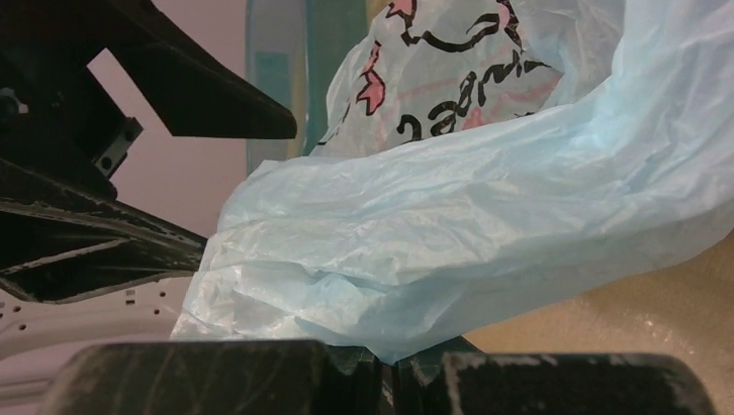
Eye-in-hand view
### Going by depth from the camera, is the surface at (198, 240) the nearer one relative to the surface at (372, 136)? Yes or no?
Yes

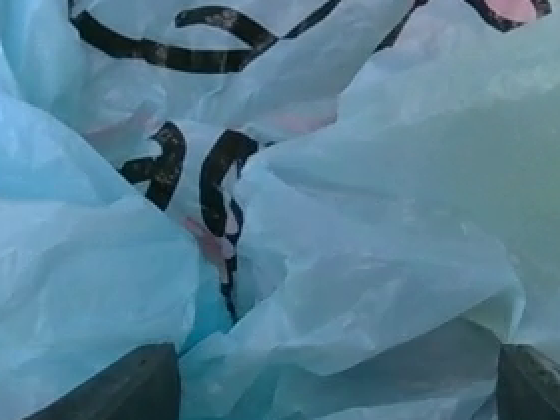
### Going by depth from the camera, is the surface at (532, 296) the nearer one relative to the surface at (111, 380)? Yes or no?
No

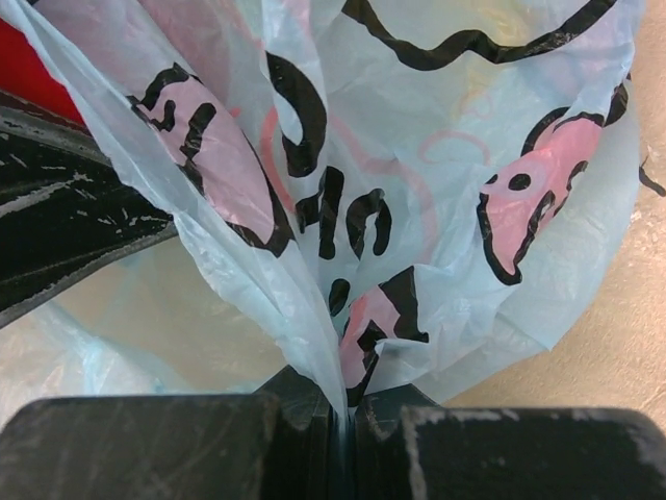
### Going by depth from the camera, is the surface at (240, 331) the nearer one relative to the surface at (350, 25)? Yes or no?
No

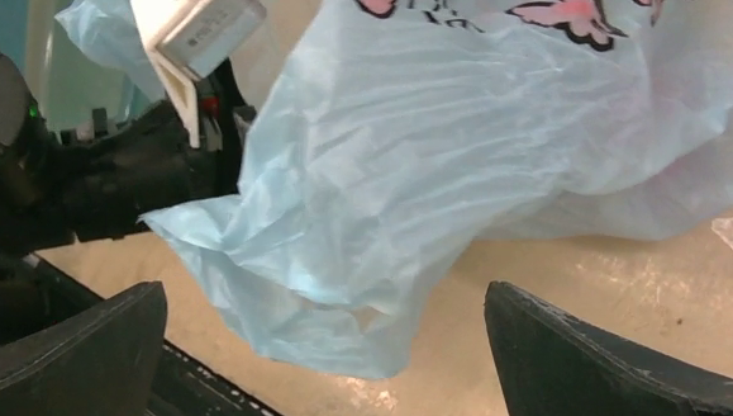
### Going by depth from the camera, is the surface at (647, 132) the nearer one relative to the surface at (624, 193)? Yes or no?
Yes

